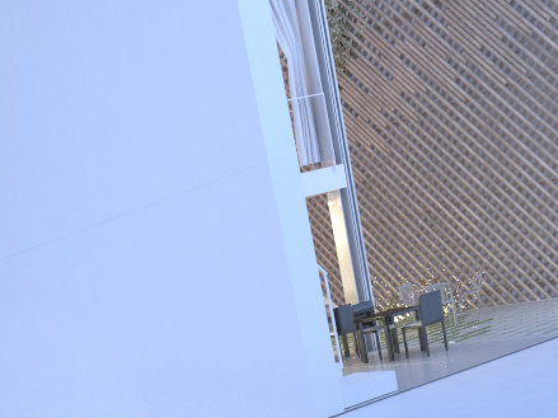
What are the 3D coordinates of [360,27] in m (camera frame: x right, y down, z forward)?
(0.69, -1.46, 10.86)

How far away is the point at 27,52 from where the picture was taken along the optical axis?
26.8 ft

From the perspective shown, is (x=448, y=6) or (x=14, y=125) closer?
(x=14, y=125)

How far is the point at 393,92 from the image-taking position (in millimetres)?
10656

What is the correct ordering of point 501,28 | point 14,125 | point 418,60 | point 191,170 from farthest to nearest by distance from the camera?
point 418,60
point 501,28
point 14,125
point 191,170

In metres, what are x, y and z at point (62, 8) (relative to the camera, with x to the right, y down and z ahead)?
(-1.38, -1.17, 7.63)

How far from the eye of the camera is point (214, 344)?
6846 mm

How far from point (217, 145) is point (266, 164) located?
1.47 ft

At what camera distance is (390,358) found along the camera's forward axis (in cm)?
787

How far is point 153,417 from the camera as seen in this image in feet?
25.3

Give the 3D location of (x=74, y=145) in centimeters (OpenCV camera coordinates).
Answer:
(-140, -41, 787)

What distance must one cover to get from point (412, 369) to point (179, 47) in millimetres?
2416

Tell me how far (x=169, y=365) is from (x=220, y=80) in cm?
194

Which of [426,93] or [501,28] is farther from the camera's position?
[426,93]

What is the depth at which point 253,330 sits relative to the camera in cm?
646

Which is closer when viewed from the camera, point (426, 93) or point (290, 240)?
point (290, 240)

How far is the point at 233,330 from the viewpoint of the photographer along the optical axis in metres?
6.64

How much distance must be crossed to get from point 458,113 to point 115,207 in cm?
372

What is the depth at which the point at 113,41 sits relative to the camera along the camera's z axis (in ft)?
23.6

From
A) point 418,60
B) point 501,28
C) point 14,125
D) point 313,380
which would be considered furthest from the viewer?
point 418,60

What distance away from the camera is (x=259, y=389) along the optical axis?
6.51 meters

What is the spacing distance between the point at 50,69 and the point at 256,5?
2.26 metres

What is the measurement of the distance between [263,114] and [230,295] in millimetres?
1051
